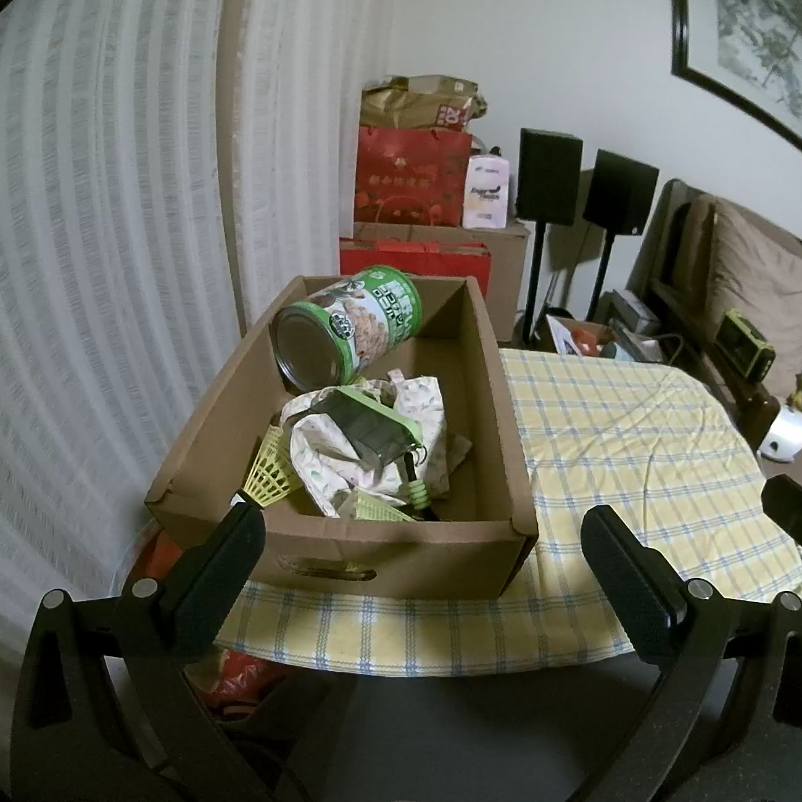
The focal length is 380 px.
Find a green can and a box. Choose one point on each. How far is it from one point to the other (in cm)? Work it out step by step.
Green can: at (324, 338), depth ≈ 32.8 cm
Box: at (467, 555), depth ≈ 19.1 cm
Offset across the image ≈ 17.8 cm
Depth offset = 32.8 - 19.1 = 13.7 cm
Straight-line distance = sqrt(offset across the image^2 + depth offset^2) = sqrt(17.8^2 + 13.7^2) = 22.5 cm
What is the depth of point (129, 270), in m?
0.285
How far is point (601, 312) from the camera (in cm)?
118.6
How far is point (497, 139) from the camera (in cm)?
88.6
